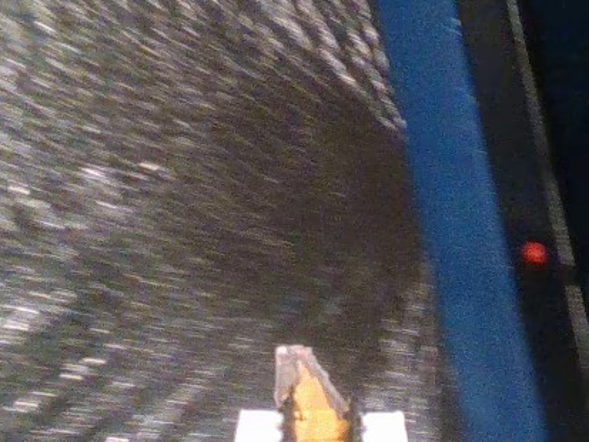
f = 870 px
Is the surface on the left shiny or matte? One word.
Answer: Shiny
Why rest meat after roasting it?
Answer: Resting lets the juices settle, so less is lost when the meat is cut.
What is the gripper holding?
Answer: Nothing that can be seen
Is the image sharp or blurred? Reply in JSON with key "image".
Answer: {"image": "blurred"}
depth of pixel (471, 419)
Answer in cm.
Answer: 44.0
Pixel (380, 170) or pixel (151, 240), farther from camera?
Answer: pixel (380, 170)
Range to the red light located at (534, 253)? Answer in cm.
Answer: 44.8
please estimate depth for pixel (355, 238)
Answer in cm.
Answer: 38.2
